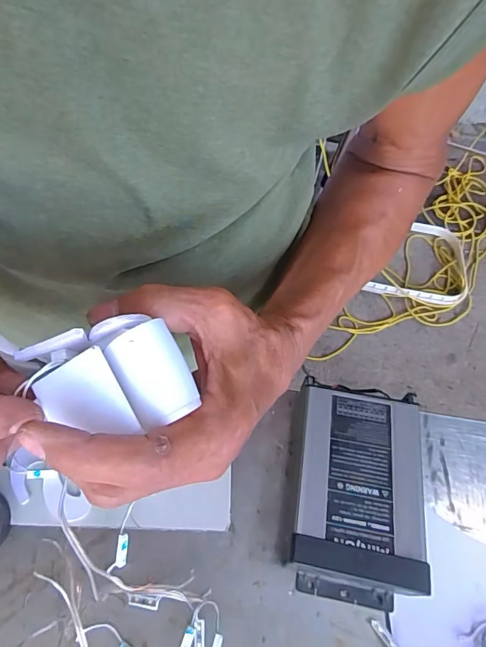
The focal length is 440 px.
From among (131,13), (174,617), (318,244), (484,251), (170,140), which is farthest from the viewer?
(484,251)

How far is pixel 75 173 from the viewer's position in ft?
0.823

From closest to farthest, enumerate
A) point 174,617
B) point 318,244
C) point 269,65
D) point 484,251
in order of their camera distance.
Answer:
point 269,65 < point 318,244 < point 174,617 < point 484,251

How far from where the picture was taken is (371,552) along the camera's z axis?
377 mm

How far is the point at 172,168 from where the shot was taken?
0.818 ft

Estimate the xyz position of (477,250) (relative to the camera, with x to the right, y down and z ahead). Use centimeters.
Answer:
(80.4, -25.6, 160.5)

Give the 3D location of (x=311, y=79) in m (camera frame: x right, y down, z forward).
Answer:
(0.031, -0.117, 0.213)

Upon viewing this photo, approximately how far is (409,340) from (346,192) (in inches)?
47.01

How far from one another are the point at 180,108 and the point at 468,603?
1.509 feet

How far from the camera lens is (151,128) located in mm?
219

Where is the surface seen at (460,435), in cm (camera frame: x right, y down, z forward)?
(22.9, 11.9, 49.3)

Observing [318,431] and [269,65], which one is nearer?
[269,65]

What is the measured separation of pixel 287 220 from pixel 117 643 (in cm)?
36.6

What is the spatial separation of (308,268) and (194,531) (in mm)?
270

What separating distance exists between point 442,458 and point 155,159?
41.4 centimetres

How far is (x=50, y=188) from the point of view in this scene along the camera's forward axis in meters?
0.253

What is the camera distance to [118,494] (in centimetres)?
18.2

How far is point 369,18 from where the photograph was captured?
0.191 meters

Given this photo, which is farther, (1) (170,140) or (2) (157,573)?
(2) (157,573)

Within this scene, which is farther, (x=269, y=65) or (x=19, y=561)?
(x=19, y=561)

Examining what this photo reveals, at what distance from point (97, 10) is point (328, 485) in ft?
1.246

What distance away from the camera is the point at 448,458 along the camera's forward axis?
47.6 cm

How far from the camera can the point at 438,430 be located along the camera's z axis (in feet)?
1.610
